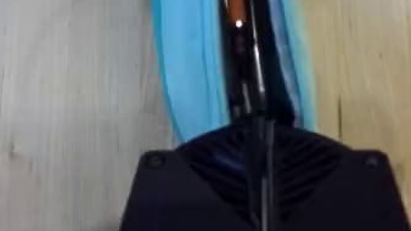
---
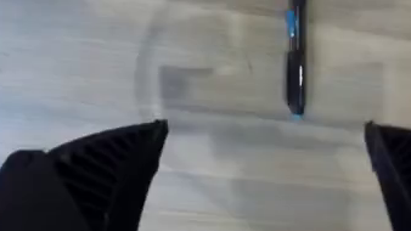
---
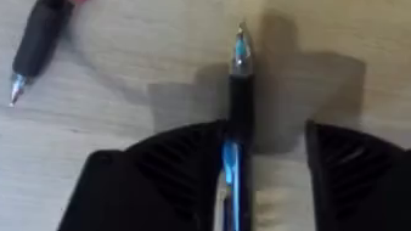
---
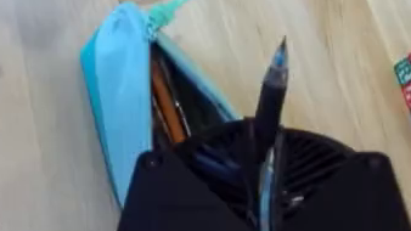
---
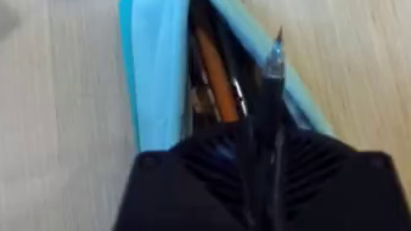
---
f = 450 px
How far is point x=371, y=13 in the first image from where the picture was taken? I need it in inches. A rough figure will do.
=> 12
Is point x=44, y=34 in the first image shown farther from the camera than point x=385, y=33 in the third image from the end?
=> Yes
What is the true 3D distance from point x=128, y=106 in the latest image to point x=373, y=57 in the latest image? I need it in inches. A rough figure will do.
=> 7
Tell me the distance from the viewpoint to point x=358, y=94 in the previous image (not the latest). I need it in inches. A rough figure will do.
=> 20
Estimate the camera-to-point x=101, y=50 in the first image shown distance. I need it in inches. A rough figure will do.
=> 12
